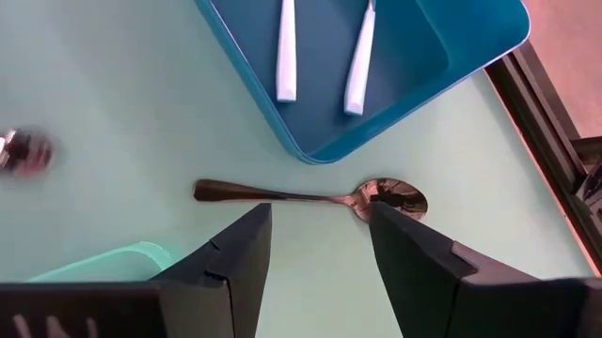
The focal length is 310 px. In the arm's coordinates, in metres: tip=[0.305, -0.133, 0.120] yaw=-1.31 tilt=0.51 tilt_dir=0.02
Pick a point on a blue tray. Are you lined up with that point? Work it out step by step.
Blue tray: at (395, 84)
Spot straight below the gripper: (292, 214)
Error right in the image: about 0.084 m
Error up in the image: about 0.107 m
Image right, in the arm's axes = (cos(yaw), sin(yaw)) = (cos(-1.31), sin(-1.31)) = (0.258, -0.966)
Image up, in the arm's axes = (-sin(yaw), cos(yaw)) = (0.966, 0.258)
Move = error right * image right + error up * image up = 0.084 * (0.258, -0.966) + 0.107 * (0.966, 0.258) = (0.125, -0.054) m
New position = tip + move = (0.305, -0.133) + (0.125, -0.054) = (0.430, -0.187) m
Distance to move = sqrt(0.125^2 + (-0.054)^2) = 0.136 m
Lined up (within 0.02 m)? 0.136 >= 0.02, so no
